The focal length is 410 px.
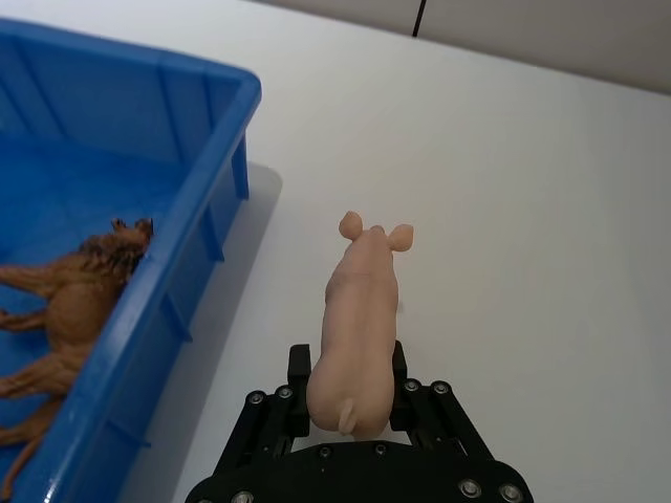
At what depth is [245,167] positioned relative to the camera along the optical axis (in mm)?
232

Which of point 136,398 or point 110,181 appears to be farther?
point 110,181

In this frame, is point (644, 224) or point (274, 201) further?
point (644, 224)

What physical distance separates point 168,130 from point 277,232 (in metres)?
0.086

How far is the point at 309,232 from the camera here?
246 mm

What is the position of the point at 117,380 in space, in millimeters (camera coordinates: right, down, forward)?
(-63, 38, 119)

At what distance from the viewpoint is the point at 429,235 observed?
10.01 inches

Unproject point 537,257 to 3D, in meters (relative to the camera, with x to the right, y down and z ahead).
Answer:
(0.125, 0.003, 0.253)

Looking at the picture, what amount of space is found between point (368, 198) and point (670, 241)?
203mm

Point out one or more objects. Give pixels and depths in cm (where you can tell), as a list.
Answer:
- box wall (198,220)
- peach-pink doll (356,325): 14.9 cm

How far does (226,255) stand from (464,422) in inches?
5.92

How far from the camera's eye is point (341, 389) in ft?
0.454

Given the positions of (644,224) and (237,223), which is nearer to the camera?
(237,223)

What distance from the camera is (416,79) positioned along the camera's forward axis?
1.157ft

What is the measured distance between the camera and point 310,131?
0.300 meters

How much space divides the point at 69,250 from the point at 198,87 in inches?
4.30

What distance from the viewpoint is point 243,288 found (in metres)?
0.219

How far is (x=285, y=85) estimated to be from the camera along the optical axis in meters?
0.328
